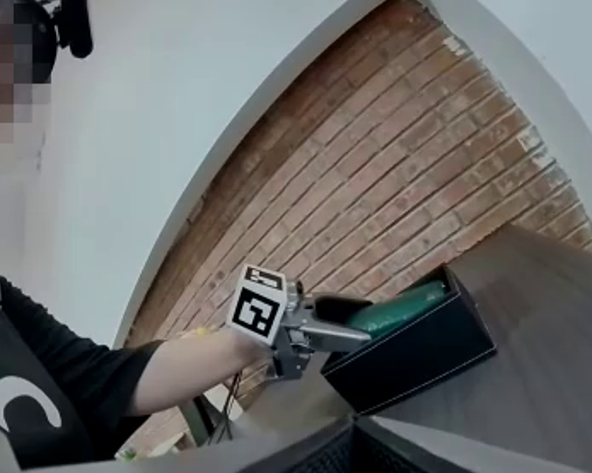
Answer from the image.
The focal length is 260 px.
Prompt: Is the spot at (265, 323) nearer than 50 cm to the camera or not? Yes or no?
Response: Yes

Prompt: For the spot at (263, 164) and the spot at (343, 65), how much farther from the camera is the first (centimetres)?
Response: Approx. 15.5 cm

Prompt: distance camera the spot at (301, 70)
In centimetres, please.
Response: Approx. 68.0 cm

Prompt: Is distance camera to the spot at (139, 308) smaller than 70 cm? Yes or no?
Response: No

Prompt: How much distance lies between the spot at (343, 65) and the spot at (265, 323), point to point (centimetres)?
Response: Approx. 70.6 cm

